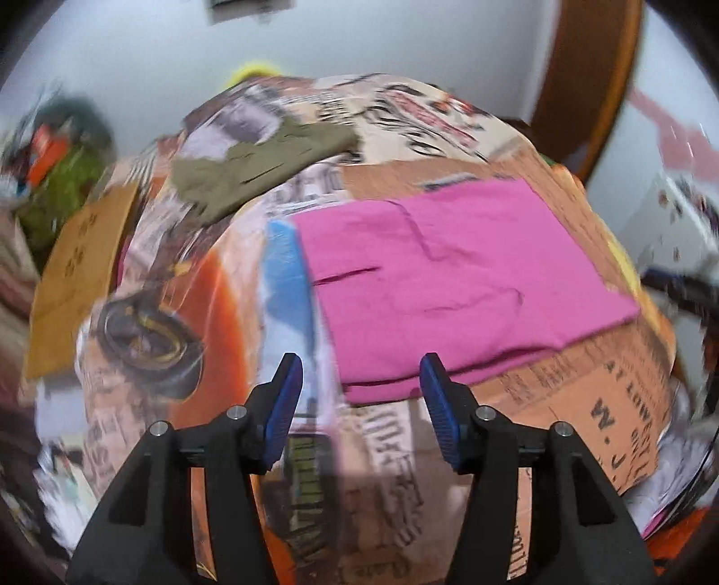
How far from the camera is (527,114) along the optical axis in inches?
66.94

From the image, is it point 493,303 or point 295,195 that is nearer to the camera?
point 493,303

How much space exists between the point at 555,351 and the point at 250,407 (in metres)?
0.198

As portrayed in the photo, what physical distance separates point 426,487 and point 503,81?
242.1 cm

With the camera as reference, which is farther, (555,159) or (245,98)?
(555,159)

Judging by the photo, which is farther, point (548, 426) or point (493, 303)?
point (493, 303)

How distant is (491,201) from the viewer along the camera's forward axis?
316mm

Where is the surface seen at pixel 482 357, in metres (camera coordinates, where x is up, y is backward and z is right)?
(-0.042, -0.157, 0.076)

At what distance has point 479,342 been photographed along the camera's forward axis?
16.7cm

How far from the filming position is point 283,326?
20.4 centimetres

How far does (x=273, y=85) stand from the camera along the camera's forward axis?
1.834 ft

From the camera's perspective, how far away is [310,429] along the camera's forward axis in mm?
152

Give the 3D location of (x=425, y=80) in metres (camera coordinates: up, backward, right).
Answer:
(1.348, -1.369, 0.417)

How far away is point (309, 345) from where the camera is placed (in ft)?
0.619

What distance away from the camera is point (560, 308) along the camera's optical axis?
0.204 meters

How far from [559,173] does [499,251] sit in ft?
1.195

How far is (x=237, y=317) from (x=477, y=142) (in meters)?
0.524

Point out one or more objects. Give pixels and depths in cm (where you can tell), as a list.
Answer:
- newspaper-print bedspread (584, 405): 12.7 cm
- cardboard box (77, 274)
- pink pants (453, 274): 21.7 cm
